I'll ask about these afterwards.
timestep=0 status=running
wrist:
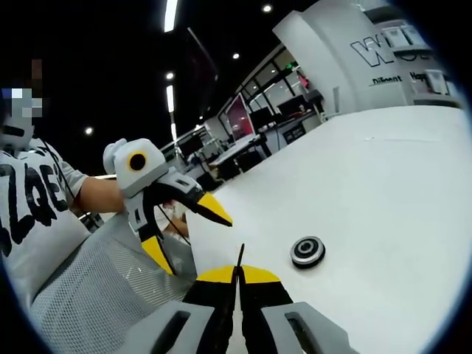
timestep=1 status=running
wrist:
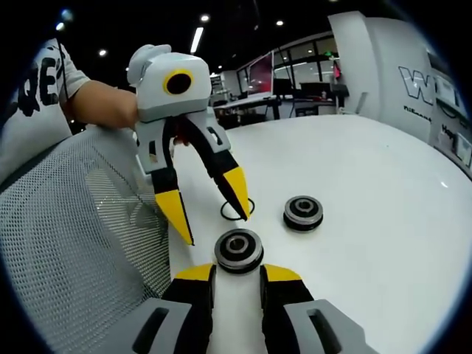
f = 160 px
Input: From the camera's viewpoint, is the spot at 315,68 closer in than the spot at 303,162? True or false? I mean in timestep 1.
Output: false
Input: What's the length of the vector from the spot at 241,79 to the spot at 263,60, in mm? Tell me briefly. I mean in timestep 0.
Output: It's about 921 millimetres.
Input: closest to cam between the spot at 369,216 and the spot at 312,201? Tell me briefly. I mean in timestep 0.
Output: Should be the spot at 369,216.
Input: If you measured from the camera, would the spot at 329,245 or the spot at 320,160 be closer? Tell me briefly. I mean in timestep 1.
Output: The spot at 329,245, by the look of it.
